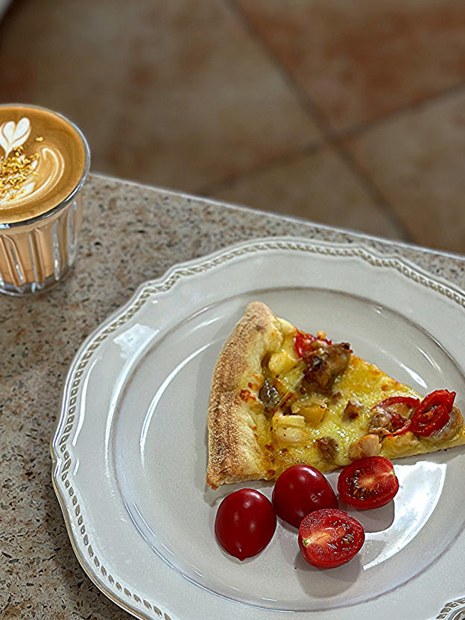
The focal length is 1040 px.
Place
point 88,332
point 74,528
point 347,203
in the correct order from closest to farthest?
point 74,528 < point 88,332 < point 347,203

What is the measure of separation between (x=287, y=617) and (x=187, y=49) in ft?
6.02

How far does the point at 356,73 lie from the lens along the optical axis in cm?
232

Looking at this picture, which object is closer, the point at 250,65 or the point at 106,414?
the point at 106,414

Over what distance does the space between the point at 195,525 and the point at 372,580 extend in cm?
14

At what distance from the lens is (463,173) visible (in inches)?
85.4

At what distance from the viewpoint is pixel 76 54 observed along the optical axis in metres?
2.39

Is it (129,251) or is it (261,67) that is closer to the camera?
(129,251)

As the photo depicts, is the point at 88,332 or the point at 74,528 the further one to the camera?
the point at 88,332

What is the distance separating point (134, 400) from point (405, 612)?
0.28 meters

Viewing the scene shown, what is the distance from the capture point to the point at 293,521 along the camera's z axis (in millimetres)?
801

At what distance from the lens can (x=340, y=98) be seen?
90.2 inches

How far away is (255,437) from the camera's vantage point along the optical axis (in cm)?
84

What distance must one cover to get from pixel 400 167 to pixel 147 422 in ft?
4.77

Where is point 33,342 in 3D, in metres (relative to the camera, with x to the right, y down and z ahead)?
(-0.18, 0.03, 0.94)

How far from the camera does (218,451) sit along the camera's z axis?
83 centimetres

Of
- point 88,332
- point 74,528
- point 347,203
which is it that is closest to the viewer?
point 74,528

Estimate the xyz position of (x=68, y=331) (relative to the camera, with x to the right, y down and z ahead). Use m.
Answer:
(-0.15, 0.02, 0.94)

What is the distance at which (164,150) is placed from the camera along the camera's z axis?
7.33 feet

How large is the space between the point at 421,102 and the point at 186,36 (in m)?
0.57

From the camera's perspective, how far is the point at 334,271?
0.94 metres

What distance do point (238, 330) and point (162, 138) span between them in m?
1.43

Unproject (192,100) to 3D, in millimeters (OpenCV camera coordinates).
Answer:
(-89, -470, 2308)
